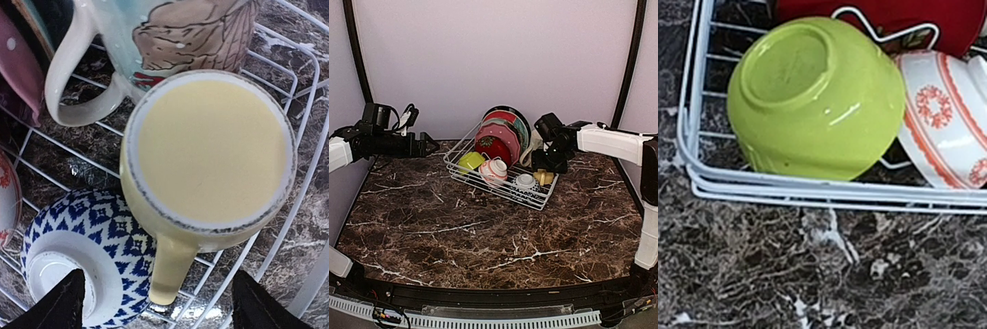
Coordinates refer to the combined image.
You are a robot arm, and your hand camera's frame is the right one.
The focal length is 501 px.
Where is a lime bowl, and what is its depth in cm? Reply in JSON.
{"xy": [816, 99], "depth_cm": 26.3}
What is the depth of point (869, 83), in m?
0.278
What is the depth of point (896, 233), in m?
0.368
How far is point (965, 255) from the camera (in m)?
0.381
